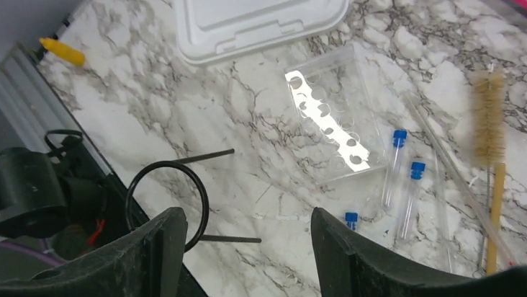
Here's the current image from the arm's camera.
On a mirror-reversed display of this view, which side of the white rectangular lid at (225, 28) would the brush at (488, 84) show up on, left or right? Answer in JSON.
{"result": "left"}
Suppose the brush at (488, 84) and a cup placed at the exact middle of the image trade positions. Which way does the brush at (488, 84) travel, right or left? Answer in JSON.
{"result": "left"}
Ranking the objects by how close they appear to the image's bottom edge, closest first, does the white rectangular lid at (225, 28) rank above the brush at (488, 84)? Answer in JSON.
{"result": "no"}
